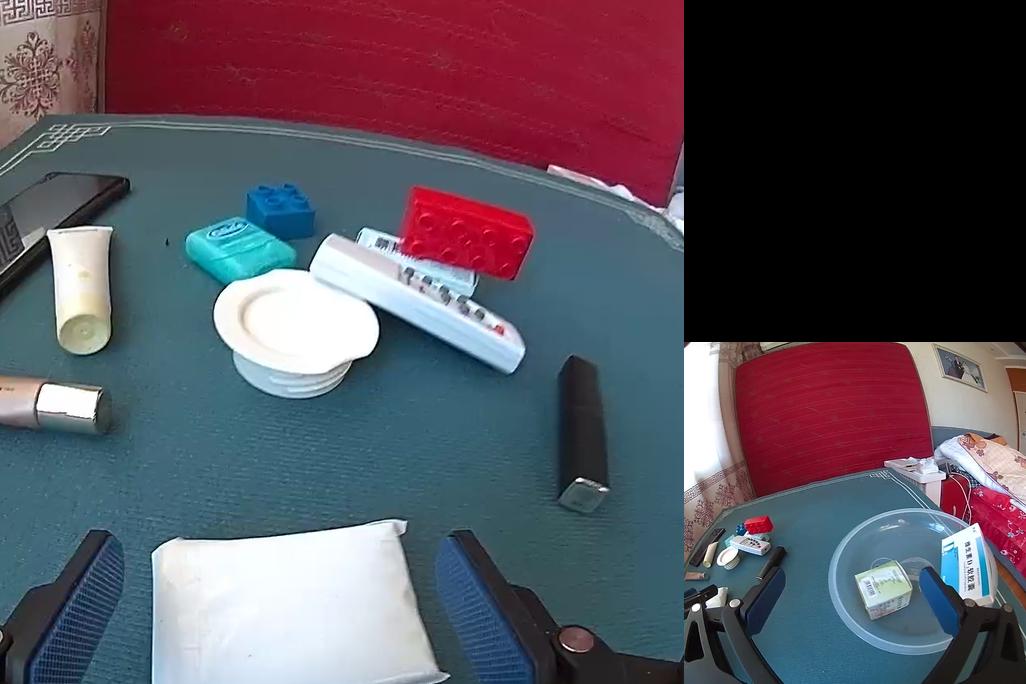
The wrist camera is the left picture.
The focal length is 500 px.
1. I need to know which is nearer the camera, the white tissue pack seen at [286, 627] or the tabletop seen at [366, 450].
The white tissue pack.
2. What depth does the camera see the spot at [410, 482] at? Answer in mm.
Maybe 175mm.
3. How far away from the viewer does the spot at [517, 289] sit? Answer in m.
About 0.302m.
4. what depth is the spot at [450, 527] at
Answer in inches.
That's 6.4in.
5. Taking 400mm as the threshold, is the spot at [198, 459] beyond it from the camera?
no
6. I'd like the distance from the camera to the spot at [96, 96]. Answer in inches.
Somewhere near 37.9in.
